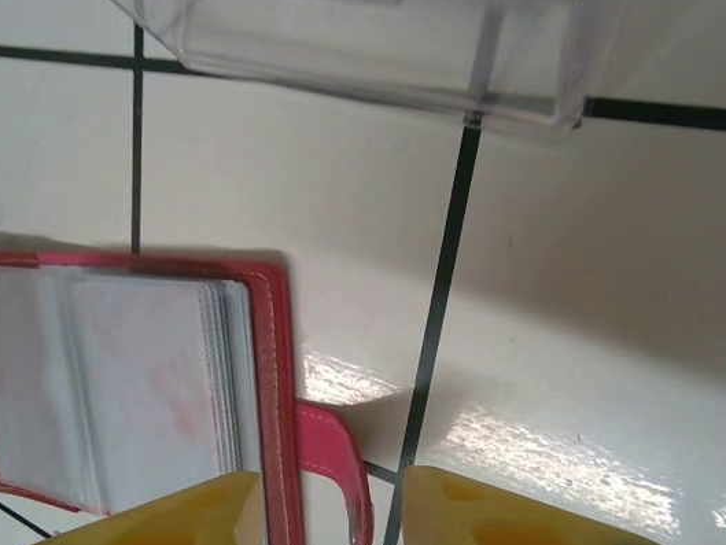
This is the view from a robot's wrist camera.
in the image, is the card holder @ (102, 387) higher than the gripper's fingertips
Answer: Yes.
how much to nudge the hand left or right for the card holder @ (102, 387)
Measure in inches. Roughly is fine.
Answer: Maybe 3 in to the left.
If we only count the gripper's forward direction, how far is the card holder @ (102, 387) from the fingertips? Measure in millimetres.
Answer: 85 mm or so.
